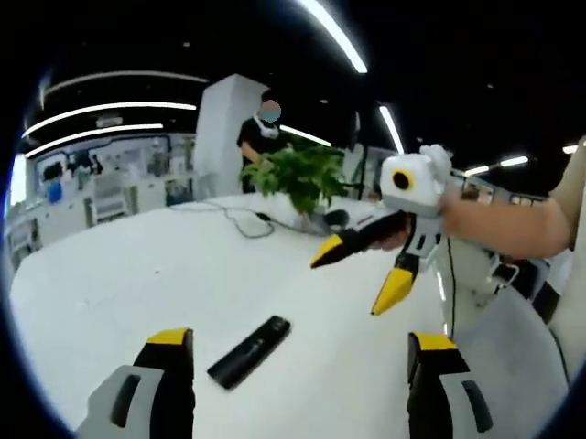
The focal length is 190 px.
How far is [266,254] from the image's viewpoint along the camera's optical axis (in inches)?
20.58

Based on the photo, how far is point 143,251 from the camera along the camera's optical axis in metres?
0.413

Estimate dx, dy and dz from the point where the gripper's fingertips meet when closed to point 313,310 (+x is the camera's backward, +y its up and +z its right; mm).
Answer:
(-217, -88, 23)

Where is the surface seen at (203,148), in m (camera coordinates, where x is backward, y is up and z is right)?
(-2.819, 1.521, -1.724)

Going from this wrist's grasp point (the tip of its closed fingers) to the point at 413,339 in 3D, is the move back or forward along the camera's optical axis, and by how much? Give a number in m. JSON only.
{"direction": "back", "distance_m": 0.039}

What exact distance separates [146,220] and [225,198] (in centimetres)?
57.6

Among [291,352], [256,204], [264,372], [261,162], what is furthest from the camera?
[256,204]

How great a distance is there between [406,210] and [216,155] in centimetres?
318.2

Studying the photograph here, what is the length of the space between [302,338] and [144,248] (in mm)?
509

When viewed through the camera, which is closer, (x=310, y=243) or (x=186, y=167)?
(x=310, y=243)

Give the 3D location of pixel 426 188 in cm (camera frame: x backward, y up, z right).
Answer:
(-17.2, 5.0, 13.2)

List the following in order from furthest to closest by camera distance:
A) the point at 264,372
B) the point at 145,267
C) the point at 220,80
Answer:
the point at 220,80 > the point at 145,267 > the point at 264,372

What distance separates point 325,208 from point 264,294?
49.4 centimetres

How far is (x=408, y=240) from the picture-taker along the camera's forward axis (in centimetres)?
19.2

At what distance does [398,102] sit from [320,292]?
417.2 centimetres

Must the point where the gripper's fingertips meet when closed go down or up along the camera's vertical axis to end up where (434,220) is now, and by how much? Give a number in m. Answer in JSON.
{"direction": "up", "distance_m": 0.067}

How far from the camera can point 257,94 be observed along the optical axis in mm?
2681

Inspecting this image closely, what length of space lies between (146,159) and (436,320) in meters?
3.873

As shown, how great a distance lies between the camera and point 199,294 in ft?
1.071

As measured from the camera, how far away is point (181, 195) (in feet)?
9.493

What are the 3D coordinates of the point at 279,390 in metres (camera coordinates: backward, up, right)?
(-0.184, -0.192, -0.028)

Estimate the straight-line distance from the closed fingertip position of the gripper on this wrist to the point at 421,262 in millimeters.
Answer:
138

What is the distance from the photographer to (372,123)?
384.6 cm

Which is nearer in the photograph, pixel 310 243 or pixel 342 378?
pixel 342 378

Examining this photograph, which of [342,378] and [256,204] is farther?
[256,204]

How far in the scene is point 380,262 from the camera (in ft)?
1.822

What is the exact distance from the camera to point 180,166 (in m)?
2.712
